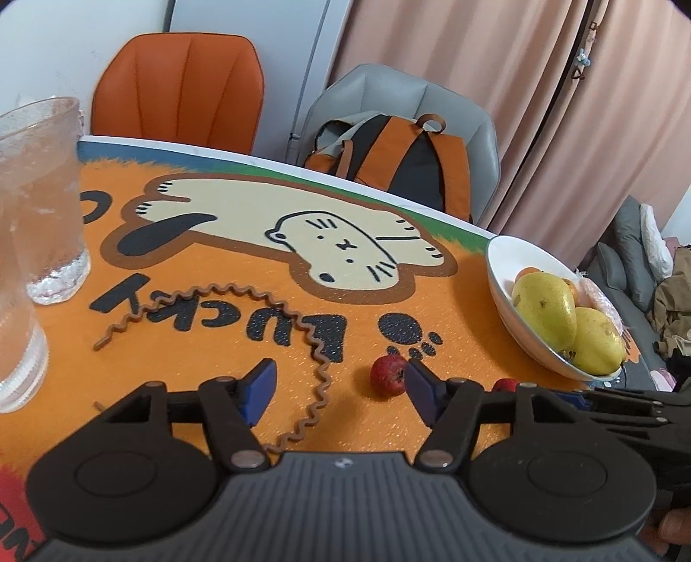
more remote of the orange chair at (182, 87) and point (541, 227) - Point (541, 227).
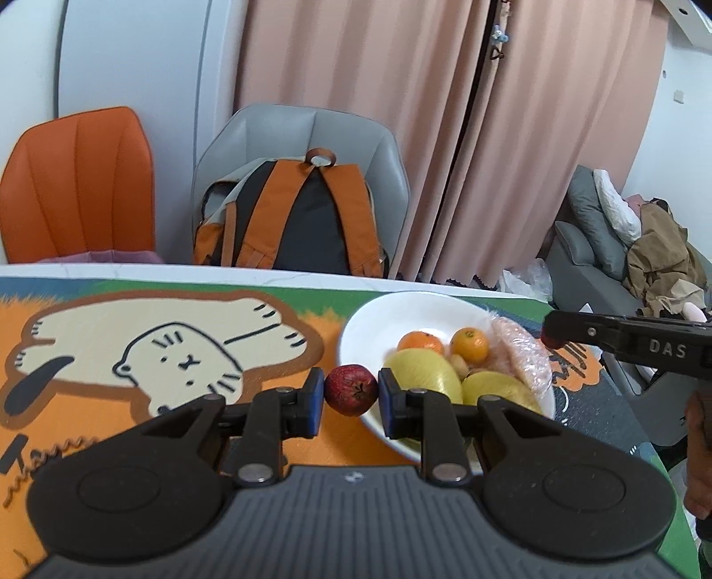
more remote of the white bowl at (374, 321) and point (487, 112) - Point (487, 112).
